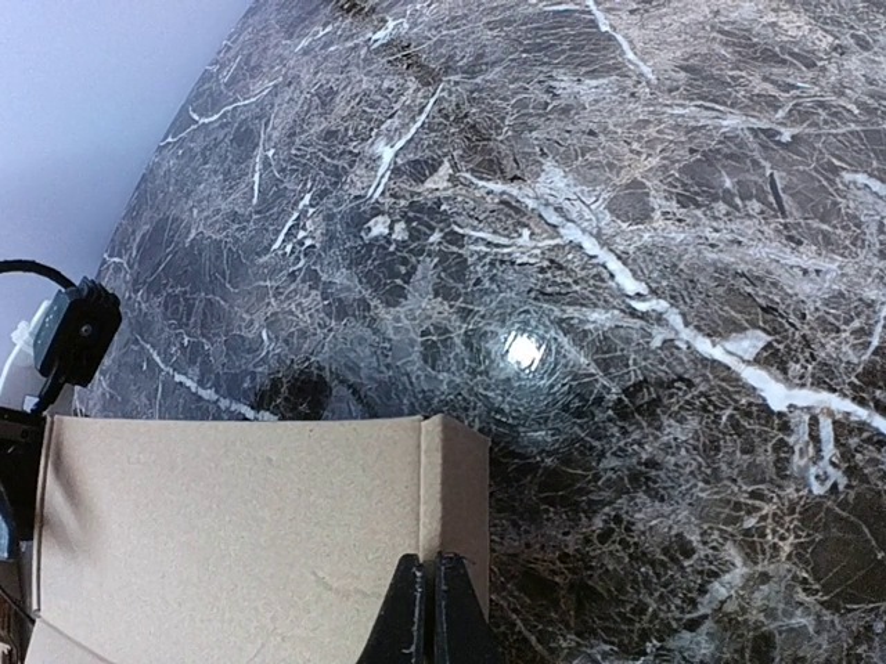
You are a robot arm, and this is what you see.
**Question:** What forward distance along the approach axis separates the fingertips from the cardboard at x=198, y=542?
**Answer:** 2cm

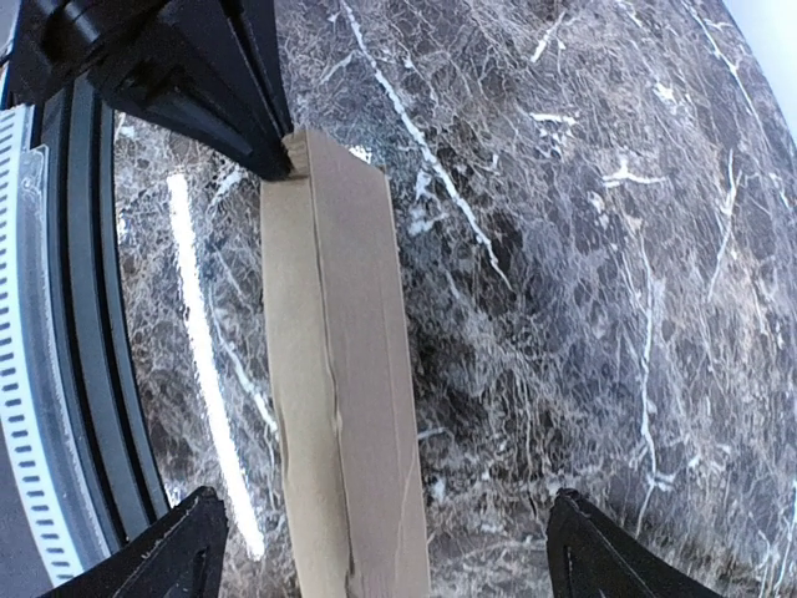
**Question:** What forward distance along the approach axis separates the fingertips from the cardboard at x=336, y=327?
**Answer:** 6cm

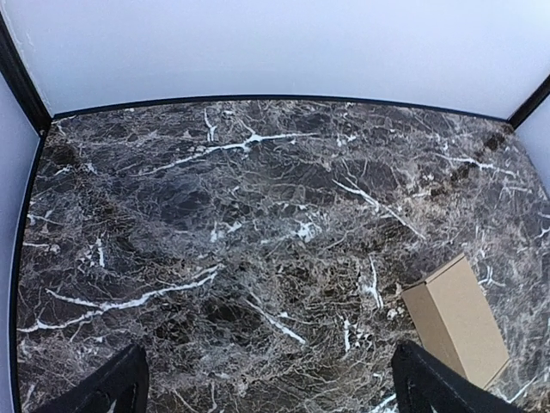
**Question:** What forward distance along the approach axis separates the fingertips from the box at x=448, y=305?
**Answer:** 17cm

